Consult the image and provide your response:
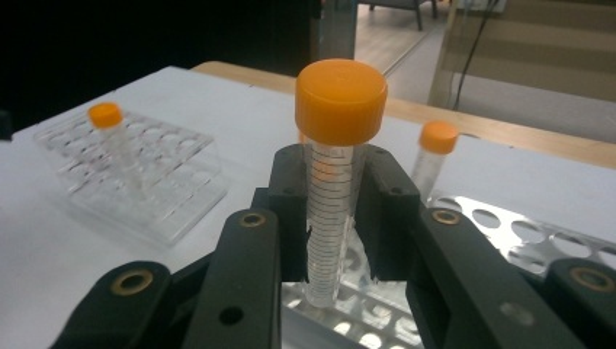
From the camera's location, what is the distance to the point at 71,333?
1.76 inches

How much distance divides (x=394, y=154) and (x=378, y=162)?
0.305 meters

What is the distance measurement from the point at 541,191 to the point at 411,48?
2.741m

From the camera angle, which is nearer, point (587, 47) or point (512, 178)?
point (512, 178)

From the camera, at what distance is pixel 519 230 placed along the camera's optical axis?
0.648 ft

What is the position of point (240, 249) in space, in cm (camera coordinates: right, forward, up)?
(-1.3, 6.1, -1.5)

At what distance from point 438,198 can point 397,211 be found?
162 mm

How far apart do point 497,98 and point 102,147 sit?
7.294 ft

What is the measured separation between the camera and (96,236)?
0.295 m

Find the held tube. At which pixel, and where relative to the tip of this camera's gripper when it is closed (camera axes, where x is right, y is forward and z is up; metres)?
[330,211], offset (-0.003, -0.031, -0.003)

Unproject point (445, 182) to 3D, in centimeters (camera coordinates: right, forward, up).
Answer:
(14.9, 34.2, -0.9)

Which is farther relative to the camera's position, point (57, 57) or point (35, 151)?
point (57, 57)

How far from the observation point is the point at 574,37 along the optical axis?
1159 mm

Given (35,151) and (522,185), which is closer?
(522,185)

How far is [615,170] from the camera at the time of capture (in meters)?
0.353

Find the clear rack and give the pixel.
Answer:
(137, 178)

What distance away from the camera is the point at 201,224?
30.4cm

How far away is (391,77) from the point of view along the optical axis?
7.451 ft

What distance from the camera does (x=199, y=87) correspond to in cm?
54.1
